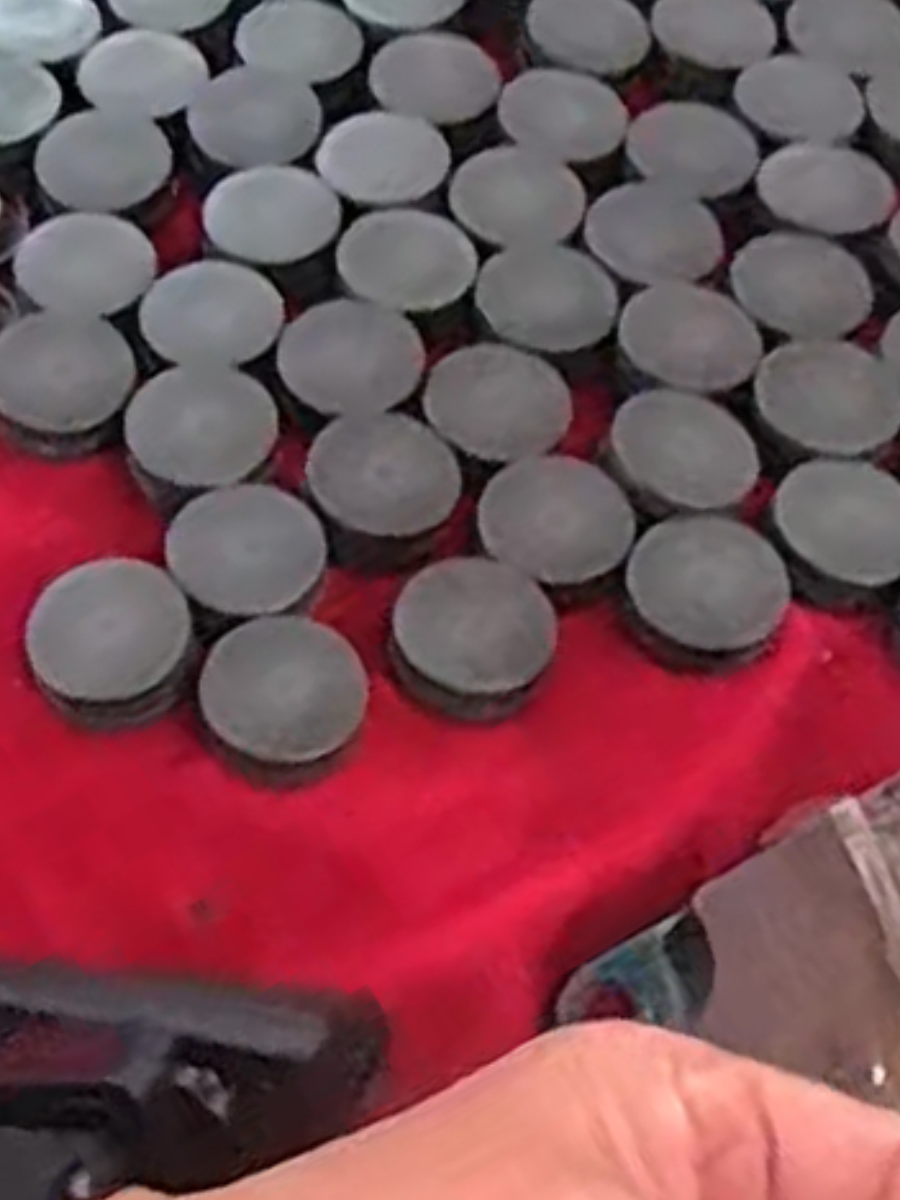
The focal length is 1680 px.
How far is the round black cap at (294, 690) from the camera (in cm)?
33.4
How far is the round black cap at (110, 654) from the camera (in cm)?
33.5
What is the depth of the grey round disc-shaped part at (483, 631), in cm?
34.1
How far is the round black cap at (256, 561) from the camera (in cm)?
34.7
